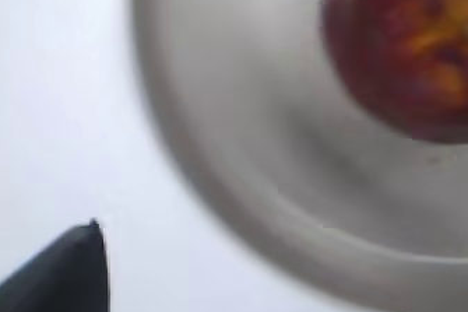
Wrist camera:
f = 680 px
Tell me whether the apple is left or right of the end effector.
right
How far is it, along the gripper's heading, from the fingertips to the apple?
12.5 cm
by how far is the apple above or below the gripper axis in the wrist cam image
up: 1.6 cm
